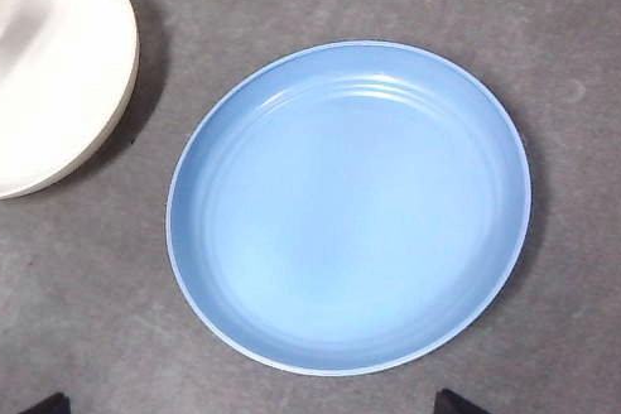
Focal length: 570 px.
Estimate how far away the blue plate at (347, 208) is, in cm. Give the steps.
Actual size ~ 19.7 cm
Edges: (168, 208), (529, 208)
Apparent size = 529 - 168 = 361 px
Depth = focal length * actual size / apparent size = 570 * 19.7 / 361 = 31.1 cm
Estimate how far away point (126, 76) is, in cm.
38.1
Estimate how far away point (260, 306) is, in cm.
33.0
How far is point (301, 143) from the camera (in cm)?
35.4
